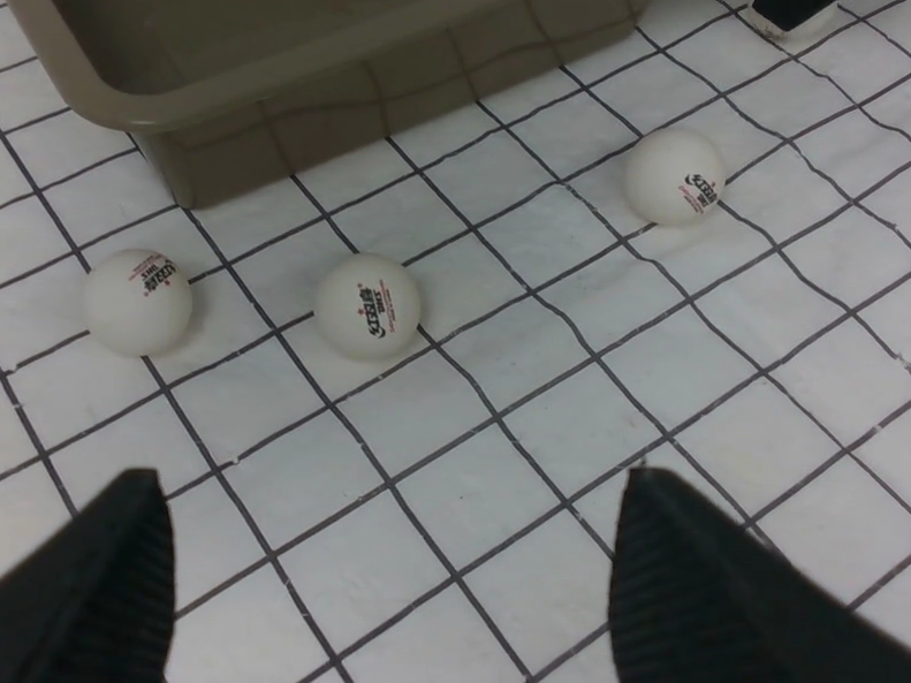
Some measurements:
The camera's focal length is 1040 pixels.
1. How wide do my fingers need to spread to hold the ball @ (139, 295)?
39 mm
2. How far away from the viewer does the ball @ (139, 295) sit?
373 mm
